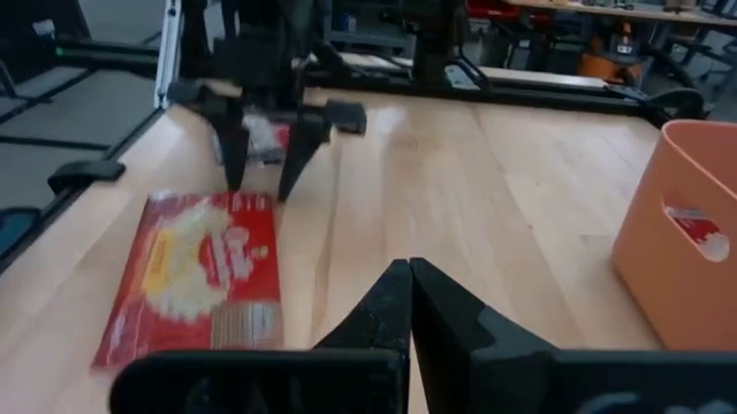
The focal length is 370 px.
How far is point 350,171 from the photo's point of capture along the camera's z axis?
1.305ft

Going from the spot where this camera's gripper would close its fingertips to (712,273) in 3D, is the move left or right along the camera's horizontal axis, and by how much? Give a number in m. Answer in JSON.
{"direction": "right", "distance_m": 0.192}

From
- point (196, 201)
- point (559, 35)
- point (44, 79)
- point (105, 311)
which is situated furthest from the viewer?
point (559, 35)

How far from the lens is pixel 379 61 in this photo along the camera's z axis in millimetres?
633

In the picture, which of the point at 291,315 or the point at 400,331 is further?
the point at 291,315

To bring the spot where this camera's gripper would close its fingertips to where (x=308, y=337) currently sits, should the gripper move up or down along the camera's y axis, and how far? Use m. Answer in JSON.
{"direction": "down", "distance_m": 0.066}

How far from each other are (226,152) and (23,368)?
0.207m

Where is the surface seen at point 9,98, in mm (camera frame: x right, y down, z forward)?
(-1970, -605, 2024)

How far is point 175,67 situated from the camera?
49.3cm

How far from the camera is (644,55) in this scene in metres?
2.605

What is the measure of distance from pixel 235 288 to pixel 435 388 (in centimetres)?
20.8

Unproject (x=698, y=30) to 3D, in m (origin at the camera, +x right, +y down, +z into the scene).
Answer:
(2.468, -1.340, 2.777)

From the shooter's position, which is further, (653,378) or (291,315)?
(291,315)

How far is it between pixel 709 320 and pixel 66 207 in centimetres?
47.9

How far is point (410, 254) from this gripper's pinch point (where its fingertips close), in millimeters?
204

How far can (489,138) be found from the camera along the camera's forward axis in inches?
19.31

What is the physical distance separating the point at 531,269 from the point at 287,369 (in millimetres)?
311

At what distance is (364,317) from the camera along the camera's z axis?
6.8cm

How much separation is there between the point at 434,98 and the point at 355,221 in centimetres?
32.4

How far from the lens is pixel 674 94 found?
1.903ft

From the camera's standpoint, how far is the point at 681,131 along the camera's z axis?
0.281 metres

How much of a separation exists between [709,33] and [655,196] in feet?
12.789

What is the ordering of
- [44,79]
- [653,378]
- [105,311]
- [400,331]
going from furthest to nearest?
1. [44,79]
2. [105,311]
3. [400,331]
4. [653,378]

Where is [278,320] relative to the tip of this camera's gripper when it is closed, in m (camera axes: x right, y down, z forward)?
(-0.071, 0.055, 0.136)

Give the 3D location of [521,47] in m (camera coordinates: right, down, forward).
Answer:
(1.008, -1.073, 2.464)

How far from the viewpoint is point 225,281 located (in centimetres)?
25.8

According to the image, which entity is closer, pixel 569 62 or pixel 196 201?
pixel 196 201
